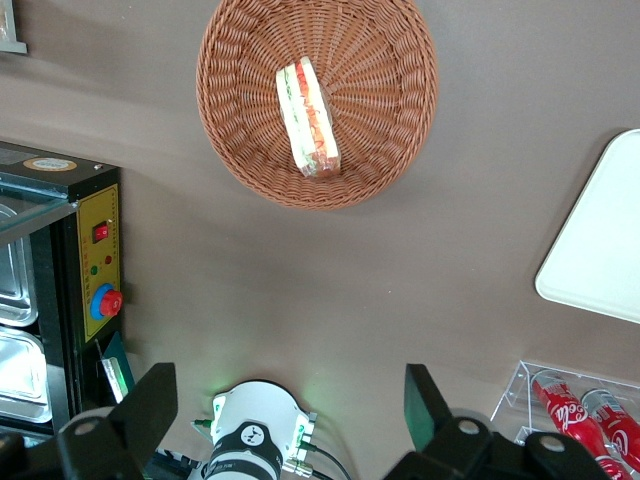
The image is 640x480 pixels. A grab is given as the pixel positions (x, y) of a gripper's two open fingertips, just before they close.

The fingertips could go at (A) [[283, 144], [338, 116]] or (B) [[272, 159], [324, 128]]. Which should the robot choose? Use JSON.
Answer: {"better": "A", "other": "slips"}

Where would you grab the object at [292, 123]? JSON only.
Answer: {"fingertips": [[282, 142], [337, 115]]}

